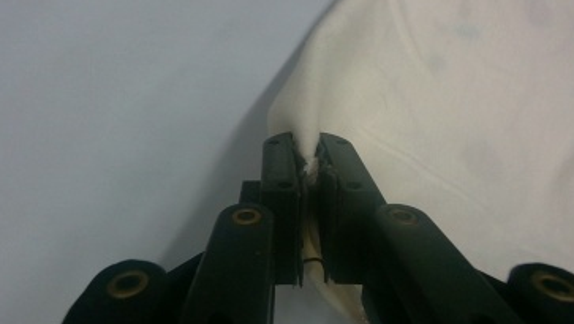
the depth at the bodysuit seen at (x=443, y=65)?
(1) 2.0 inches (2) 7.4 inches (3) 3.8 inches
(2)
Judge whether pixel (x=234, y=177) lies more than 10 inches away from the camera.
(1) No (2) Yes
(1)
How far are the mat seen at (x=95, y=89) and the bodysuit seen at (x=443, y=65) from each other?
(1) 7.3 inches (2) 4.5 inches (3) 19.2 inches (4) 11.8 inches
(1)
